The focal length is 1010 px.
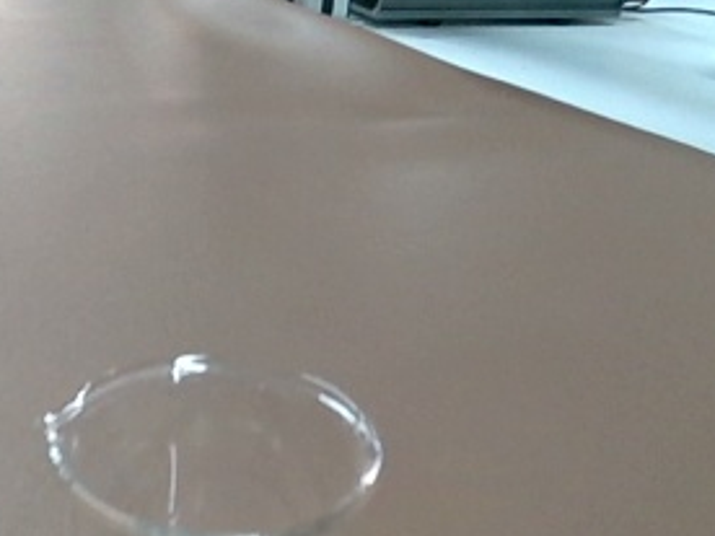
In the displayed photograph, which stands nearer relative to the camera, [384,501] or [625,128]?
[384,501]

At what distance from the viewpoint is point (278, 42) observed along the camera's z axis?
2.275 feet

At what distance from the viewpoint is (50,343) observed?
290mm

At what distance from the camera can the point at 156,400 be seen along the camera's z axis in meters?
0.27

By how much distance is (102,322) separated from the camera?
30.5 cm

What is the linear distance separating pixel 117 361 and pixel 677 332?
0.601 feet

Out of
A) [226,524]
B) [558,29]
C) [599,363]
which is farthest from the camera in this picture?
[558,29]

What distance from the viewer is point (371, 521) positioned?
23.3cm

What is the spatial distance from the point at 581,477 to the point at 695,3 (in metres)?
0.92

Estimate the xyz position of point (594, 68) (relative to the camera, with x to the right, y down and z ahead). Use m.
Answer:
(0.162, -0.138, 0.749)

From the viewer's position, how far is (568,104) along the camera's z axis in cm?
60.8

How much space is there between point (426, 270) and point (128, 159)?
0.16 meters

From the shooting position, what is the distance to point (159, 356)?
0.953 ft

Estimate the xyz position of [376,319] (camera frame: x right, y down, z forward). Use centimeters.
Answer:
(0.5, 1.7, 32.9)

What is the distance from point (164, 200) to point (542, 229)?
153 mm

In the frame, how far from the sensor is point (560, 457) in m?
0.27

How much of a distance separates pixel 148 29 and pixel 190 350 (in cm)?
46.8

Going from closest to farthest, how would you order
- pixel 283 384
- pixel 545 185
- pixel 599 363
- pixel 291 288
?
pixel 283 384, pixel 599 363, pixel 291 288, pixel 545 185

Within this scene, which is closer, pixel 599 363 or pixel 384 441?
pixel 384 441

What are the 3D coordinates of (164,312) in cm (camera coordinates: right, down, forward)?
(-6.2, 1.4, 31.7)

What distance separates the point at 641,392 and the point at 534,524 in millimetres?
80

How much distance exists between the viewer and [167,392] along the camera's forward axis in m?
0.27
